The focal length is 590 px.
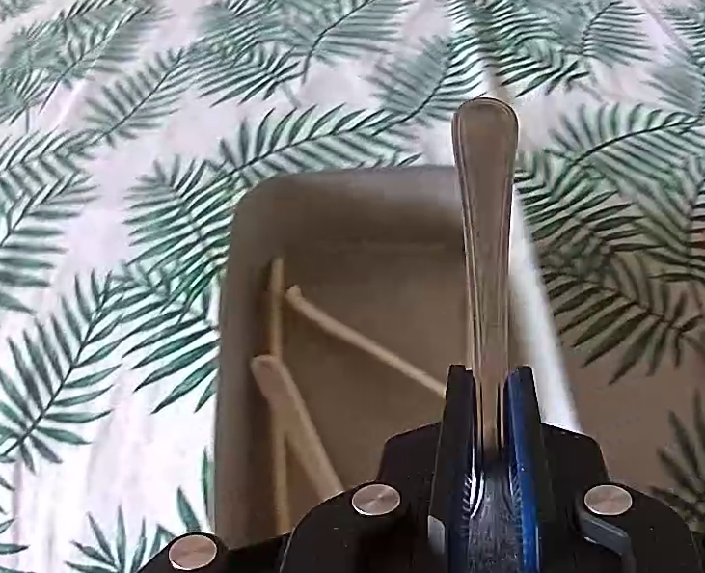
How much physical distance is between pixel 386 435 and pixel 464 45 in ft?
0.970

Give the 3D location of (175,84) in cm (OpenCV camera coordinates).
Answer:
(-13.2, -13.9, 39.6)

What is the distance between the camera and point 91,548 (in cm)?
22.1

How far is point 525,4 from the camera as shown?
44.6 cm

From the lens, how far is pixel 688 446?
22.7 centimetres

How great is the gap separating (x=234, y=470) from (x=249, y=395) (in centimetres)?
3.8

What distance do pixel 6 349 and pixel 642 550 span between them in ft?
1.008

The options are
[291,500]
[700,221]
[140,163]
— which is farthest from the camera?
[140,163]

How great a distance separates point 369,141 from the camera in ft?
1.142

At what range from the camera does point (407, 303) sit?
277 mm

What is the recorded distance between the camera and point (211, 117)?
371mm

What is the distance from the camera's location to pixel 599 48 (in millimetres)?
405

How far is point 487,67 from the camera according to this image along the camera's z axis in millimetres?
388

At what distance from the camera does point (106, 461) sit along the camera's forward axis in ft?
0.798

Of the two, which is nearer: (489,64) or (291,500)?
(291,500)

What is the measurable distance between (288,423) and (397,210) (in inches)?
4.28

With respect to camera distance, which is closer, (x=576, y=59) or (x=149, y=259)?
(x=149, y=259)

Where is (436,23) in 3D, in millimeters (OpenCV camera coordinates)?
(59, -203, 426)

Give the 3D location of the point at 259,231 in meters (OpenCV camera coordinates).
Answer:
(-0.042, -0.024, 0.263)

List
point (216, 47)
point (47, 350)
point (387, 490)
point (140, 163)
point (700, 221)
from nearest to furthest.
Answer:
1. point (387, 490)
2. point (47, 350)
3. point (700, 221)
4. point (140, 163)
5. point (216, 47)

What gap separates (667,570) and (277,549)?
0.056m

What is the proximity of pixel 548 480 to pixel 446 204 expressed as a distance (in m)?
0.197

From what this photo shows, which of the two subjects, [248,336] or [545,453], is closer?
[545,453]
